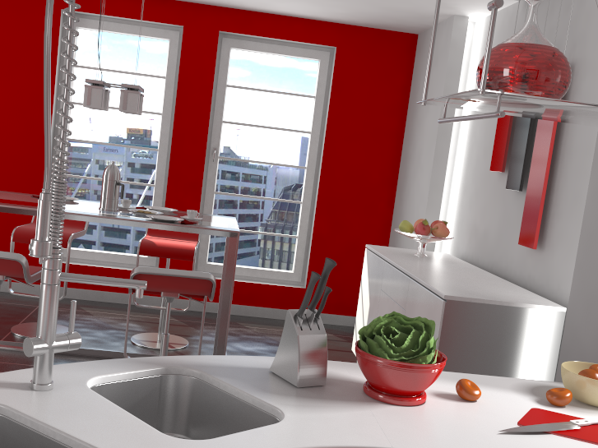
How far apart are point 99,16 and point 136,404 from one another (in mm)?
4990

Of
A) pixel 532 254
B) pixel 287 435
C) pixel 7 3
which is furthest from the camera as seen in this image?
pixel 7 3

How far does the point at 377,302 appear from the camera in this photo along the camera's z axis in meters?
4.74

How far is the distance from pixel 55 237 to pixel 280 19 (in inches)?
196

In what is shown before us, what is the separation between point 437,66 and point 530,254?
80.6 inches

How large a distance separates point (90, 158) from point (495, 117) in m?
5.17

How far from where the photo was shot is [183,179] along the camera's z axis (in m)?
6.22

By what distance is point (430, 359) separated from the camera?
176 centimetres

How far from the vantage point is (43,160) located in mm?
6070

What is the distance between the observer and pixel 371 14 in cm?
572

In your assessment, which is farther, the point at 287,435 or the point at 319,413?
the point at 319,413

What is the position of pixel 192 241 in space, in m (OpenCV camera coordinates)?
(-0.78, 0.13, 5.29)

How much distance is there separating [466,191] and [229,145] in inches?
84.7

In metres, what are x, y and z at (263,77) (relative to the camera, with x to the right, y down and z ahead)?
(-0.31, -1.27, 6.33)

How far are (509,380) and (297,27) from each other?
4633 millimetres

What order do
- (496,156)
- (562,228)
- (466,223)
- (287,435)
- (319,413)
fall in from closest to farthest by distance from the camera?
(287,435) → (319,413) → (562,228) → (496,156) → (466,223)

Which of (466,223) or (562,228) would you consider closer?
(562,228)

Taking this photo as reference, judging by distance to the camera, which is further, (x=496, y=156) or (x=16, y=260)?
(x=496, y=156)

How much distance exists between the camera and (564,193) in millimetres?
3861

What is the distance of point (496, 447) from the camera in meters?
1.57

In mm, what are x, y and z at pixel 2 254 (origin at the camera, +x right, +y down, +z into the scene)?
(-1344, 138, 3258)

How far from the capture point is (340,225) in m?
6.42

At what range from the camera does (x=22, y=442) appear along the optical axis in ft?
4.62
